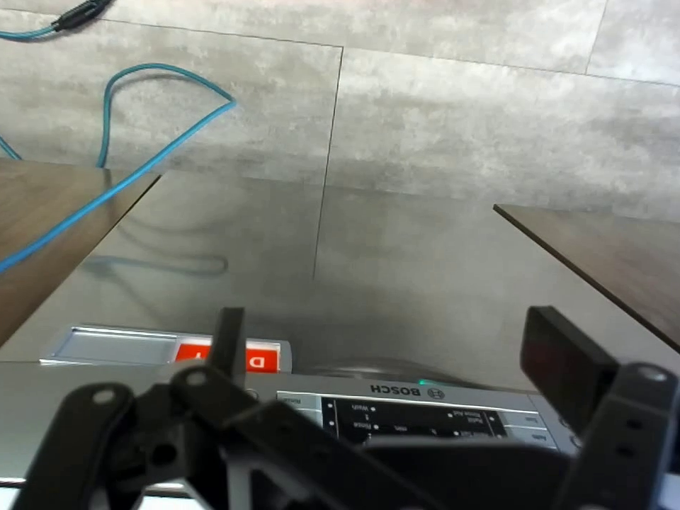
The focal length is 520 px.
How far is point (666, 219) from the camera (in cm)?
108.0
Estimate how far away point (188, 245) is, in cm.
62.1
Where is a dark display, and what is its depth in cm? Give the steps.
Position in the image: (358, 420)
Endpoints: (323, 419), (504, 429)
Size in the image = √((504 − 323)² + (429 − 419)²) = 181 px
Physical size ≈ 12.1 cm
Depth = focal length × physical size ÷ size in the image = 520 × 12.1 ÷ 181 = 34.8 cm
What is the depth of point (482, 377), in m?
0.416
